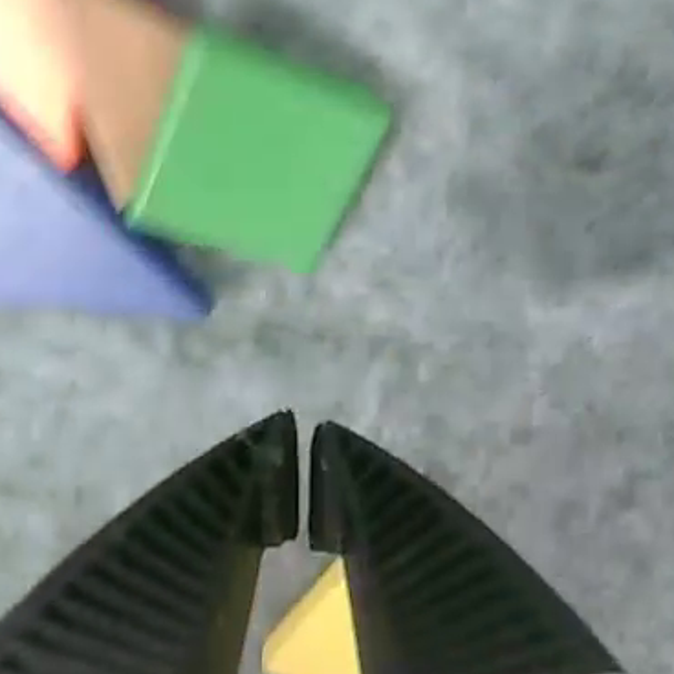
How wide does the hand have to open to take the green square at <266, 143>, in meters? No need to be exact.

0.04 m.

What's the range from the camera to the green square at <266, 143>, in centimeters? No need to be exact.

14 cm.

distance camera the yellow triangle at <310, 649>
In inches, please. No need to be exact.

8 in.

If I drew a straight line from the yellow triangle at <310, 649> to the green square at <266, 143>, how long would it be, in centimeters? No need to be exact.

13 cm.

